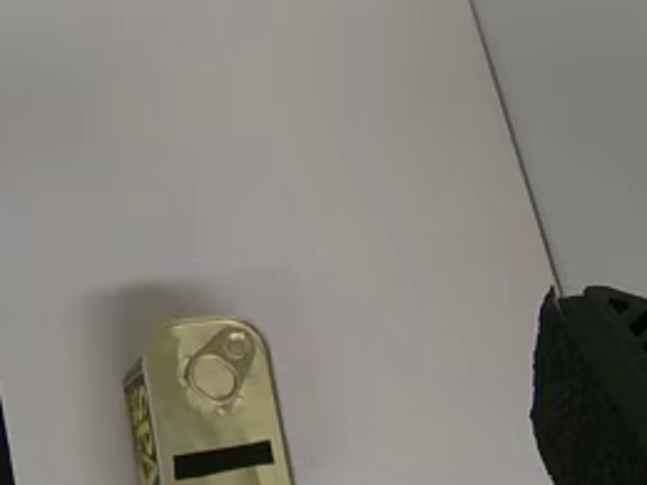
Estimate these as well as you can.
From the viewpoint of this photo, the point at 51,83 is 18.5 inches away.
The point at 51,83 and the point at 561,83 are 10.5 inches apart.
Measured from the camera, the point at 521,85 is 22.0 inches away.
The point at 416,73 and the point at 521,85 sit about 2.3 inches from each other.
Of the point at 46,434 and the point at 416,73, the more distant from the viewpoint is the point at 416,73.
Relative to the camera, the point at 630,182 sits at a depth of 19.4 inches.
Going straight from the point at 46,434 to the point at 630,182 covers 12.0 inches.
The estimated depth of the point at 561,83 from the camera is 20.9 inches.
